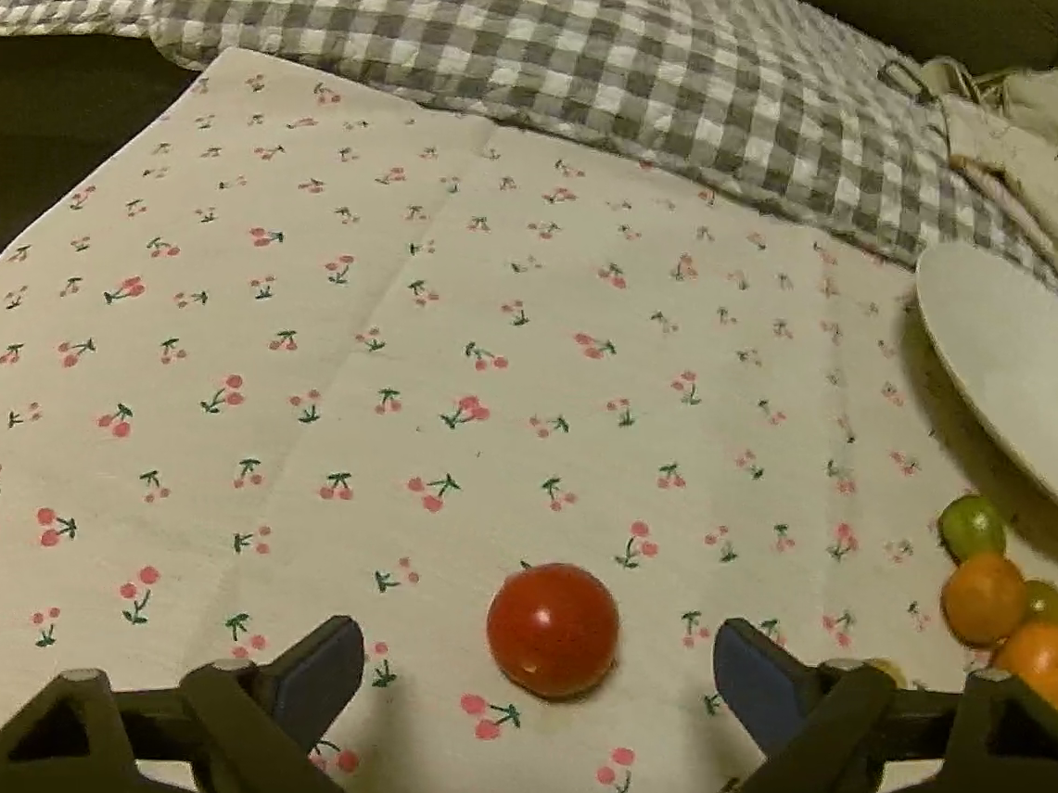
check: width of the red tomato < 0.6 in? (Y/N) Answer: N
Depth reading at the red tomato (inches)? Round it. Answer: 7
